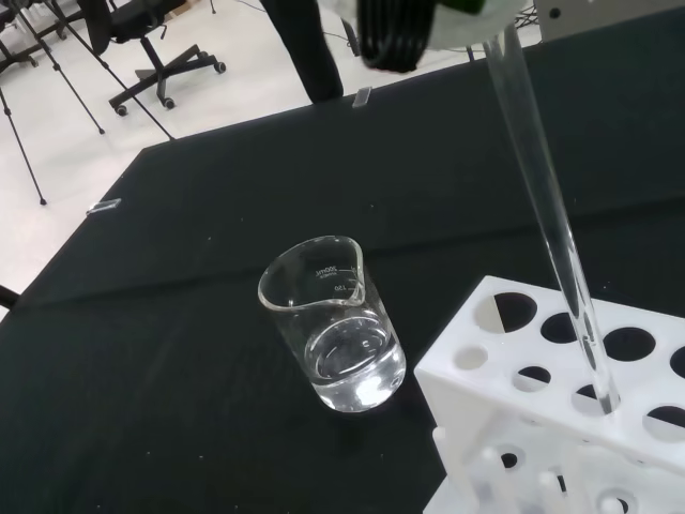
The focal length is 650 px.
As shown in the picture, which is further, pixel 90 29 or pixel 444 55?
pixel 90 29

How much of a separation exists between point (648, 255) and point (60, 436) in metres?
0.452

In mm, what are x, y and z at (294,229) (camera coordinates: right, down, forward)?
(-49, -27, 629)

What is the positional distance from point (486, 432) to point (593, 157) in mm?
288

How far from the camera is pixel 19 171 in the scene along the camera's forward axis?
3637 millimetres

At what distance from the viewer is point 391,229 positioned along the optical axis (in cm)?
57.1

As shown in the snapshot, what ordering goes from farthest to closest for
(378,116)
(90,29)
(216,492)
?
(90,29), (378,116), (216,492)

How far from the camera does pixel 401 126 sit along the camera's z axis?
71.7cm

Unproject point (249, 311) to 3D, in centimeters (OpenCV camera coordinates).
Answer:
(-8.1, 4.5, 55.2)

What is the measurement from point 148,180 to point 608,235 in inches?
23.49

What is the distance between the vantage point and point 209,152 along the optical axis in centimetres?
85.7

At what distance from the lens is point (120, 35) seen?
3.591 m

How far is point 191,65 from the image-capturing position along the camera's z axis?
3769 mm

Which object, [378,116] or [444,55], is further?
[444,55]

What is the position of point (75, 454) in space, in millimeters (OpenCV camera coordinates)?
(-201, 146, 491)

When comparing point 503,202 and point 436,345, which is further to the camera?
point 503,202

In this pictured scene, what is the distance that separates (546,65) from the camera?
70.7 cm

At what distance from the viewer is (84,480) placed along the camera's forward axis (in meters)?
0.466

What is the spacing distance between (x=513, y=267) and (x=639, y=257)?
0.083m

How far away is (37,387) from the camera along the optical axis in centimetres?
57.6

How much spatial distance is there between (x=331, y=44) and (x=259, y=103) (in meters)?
0.549

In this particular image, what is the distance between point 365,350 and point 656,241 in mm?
216

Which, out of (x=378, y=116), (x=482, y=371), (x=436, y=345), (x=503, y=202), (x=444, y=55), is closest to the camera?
(x=482, y=371)
